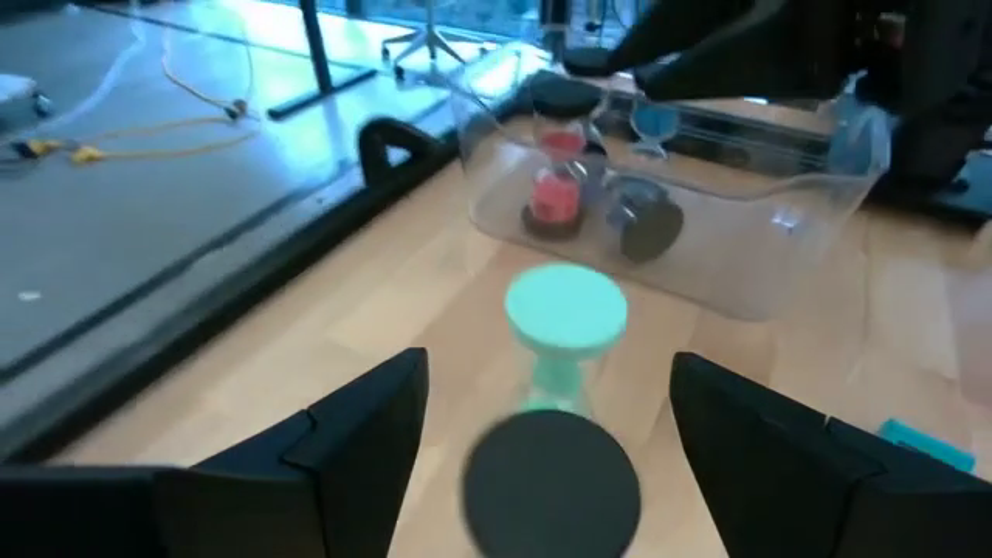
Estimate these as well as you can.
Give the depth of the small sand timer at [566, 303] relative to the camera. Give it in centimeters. 18.3
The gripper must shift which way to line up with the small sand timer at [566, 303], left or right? right
